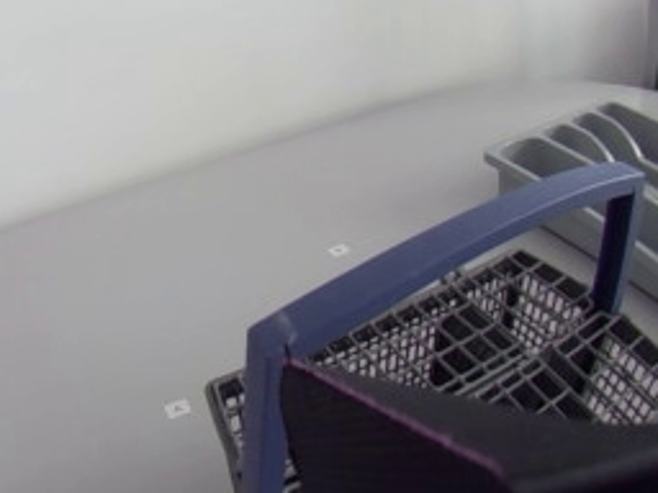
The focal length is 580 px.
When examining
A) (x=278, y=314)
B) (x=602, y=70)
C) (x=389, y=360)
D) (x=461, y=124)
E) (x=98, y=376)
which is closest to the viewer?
(x=278, y=314)

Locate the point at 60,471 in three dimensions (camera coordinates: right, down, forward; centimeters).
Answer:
(-18.2, 16.5, 36.1)

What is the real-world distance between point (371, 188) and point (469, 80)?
425mm

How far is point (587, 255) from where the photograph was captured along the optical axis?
21.58 inches

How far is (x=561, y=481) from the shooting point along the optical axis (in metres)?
0.049

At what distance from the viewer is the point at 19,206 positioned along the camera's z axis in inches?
25.72

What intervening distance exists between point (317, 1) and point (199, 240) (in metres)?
0.381

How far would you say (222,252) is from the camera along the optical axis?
586mm

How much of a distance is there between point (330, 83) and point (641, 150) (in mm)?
455

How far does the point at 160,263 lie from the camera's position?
57.1cm

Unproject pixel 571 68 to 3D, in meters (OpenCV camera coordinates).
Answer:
(0.540, -0.359, 1.134)

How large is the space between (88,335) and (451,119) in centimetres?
58.8

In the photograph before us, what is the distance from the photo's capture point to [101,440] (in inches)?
15.23

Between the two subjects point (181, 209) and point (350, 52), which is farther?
point (350, 52)

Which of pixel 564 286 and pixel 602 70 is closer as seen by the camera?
pixel 564 286

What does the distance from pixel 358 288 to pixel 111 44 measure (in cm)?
56.7

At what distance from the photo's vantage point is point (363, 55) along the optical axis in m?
0.832

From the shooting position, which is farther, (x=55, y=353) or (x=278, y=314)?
(x=55, y=353)

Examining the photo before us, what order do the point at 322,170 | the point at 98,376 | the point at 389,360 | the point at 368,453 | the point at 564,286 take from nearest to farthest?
the point at 368,453 → the point at 389,360 → the point at 564,286 → the point at 98,376 → the point at 322,170

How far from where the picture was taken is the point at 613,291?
0.296 meters

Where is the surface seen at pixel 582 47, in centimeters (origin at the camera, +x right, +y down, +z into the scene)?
(57.2, -40.4, 112.9)

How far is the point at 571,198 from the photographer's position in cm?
22.6

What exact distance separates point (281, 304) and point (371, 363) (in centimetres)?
22.9
